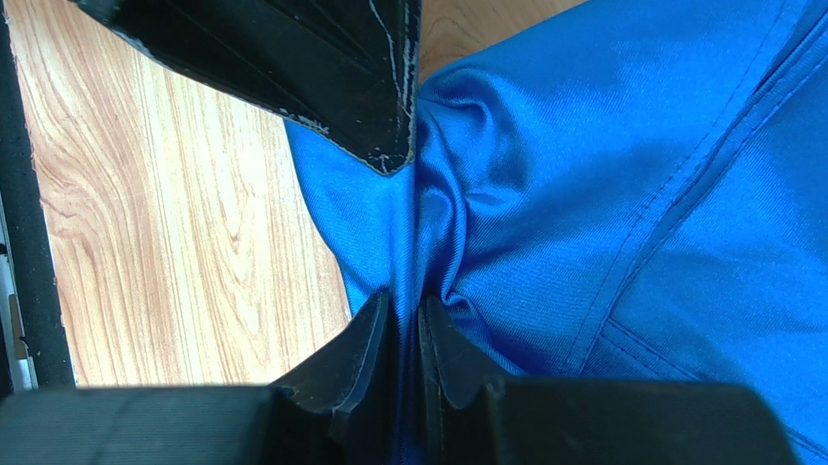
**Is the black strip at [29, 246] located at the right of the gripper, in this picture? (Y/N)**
N.

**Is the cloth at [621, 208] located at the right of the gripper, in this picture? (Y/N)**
Y.

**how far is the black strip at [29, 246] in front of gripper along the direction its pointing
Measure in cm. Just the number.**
5.0

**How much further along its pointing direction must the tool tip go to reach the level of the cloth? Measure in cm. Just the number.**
1.9

